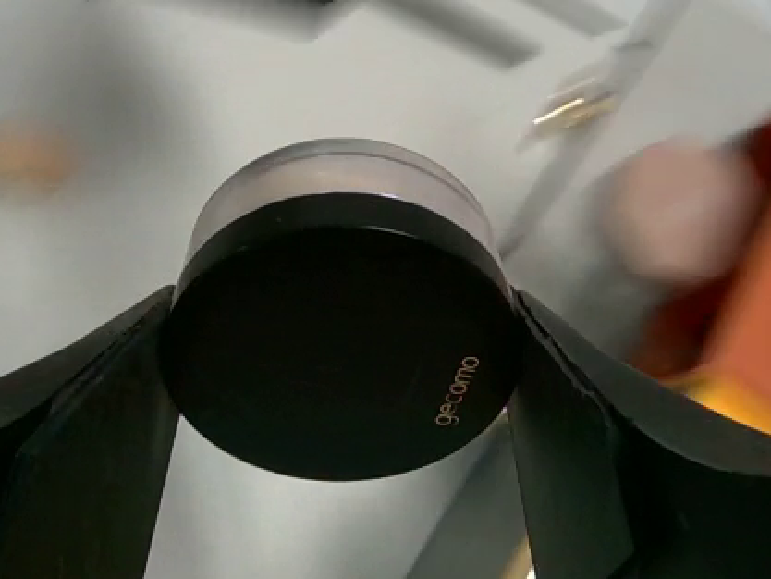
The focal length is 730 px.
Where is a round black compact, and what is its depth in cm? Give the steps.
Position in the image: (341, 346)
Edges: (183, 263), (519, 365)
Size in pixels = √((519 − 183)² + (365 − 263)²) = 351 px
True size ≈ 6.1 cm
Distance from the camera = focal length × true size ÷ size in pixels = 730 × 6.1 ÷ 351 = 12.7 cm
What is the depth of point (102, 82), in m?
0.500
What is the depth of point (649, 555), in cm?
7.1
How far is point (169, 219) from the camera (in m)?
0.476
